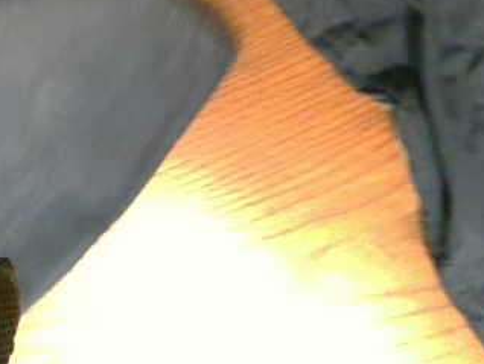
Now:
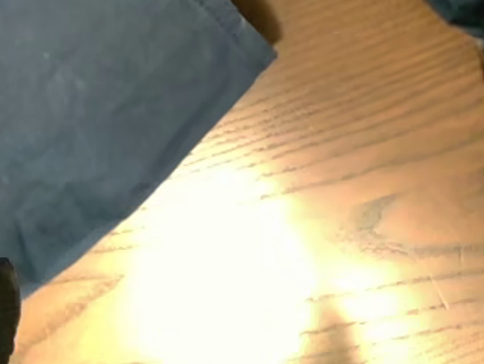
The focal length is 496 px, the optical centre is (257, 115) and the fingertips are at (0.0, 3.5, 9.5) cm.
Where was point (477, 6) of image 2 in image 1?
[381, 75]
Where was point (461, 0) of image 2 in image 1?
[368, 71]
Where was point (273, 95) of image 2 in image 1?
[212, 161]
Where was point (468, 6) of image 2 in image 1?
[373, 76]
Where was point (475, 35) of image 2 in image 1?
[381, 101]
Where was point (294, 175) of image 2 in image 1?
[238, 233]
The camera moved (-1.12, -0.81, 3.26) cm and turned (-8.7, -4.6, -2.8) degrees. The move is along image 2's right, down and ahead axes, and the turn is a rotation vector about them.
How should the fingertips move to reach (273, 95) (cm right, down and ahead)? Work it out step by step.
Same point in image 1: (212, 161)
Lens distortion: small
Without the rotation = (212, 161) rotated by (8.7, 4.6, 2.8) degrees = (252, 84)
Disparity in x = 252 - 273 = -21 px
Pixels from centre = 252 - 257 = -5 px
Depth = (focal length * move right - pixels from centre * move ahead) / disparity = (496 * (-1.12) - (-5) * 3.26) / (-21) = (-555.52 - (-16.3)) / (-21) = -539.22 / (-21) = 25.7 cm
Right of the camera = (x - centre x) * depth / focal length = (273 - 257) * 25.7 / 496 = 0.8 cm
Down from the camera = (y - centre y) * depth / focal length = (95 - 115) * 25.7 / 496 = -1.0 cm
From the fingertips = (right, down, depth) - fingertips = (0.8, -1.0, 25.7) - (0.0, 3.5, 9.5) = (0.8, -4.5, 16.2) cm
Would closing now pinch that exact spot? no
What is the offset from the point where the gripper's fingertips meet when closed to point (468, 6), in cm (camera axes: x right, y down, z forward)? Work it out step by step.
Same point in image 1: (373, 76)
Lens distortion: small
Without the rotation = (373, 76) rotated by (8.7, 4.6, 2.8) degrees = (423, 4)
Disparity in x = 423 - 468 = -45 px
Pixels from centre = 423 - 257 = 166 px
Depth = (focal length * move right - pixels from centre * move ahead) / disparity = (496 * (-1.12) - 166 * 3.26) / (-45) = (-555.52 - 541.16) / (-45) = -1096.68 / (-45) = 24.4 cm
Right of the camera = (x - centre x) * depth / focal length = (468 - 257) * 24.4 / 496 = 10.4 cm
Down from the camera = (y - centre y) * depth / focal length = (6 - 115) * 24.4 / 496 = -5.4 cm
From the fingertips = (right, down, depth) - fingertips = (10.4, -5.4, 24.4) - (0.0, 3.5, 9.5) = (10.4, -8.9, 14.9) cm
Would closing now pinch that exact spot? no
